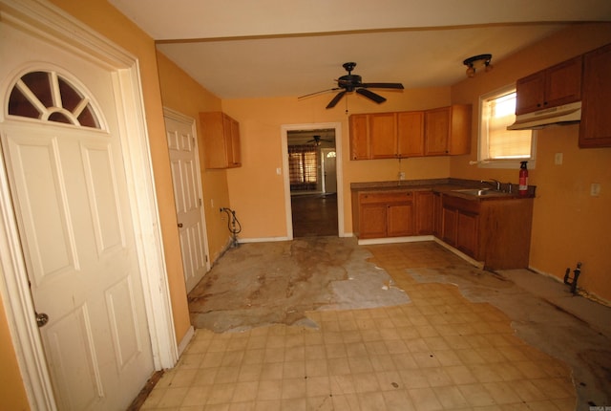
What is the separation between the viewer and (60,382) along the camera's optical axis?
1226 millimetres

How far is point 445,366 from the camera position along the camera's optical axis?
1810 mm

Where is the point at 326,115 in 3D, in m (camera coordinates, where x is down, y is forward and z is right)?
(-1.63, 4.72, 0.37)

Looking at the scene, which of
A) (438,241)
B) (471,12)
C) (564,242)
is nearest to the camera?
(471,12)

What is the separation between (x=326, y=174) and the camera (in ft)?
37.8

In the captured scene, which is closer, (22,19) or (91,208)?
(22,19)

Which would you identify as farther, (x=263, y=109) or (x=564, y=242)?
(x=263, y=109)

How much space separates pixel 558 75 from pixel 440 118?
1.87 meters

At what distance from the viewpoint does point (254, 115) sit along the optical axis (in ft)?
15.5

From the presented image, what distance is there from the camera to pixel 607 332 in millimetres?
2039

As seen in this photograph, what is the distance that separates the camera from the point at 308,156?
11.5m

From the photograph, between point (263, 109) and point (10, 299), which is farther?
point (263, 109)

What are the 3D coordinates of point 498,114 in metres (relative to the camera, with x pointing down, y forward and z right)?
(-1.28, 3.66, 2.71)

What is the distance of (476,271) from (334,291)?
181 cm

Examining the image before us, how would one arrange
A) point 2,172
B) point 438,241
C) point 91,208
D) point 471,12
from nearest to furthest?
1. point 2,172
2. point 91,208
3. point 471,12
4. point 438,241

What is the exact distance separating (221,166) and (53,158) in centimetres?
254

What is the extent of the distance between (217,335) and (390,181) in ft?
12.7

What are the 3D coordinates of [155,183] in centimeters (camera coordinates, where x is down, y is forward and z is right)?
(-15, 182, -105)

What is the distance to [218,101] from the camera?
4.49 meters

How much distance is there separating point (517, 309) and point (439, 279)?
0.76 meters

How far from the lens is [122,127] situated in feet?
5.47

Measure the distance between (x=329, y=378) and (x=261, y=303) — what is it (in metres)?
1.20

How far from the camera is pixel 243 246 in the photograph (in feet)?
15.7
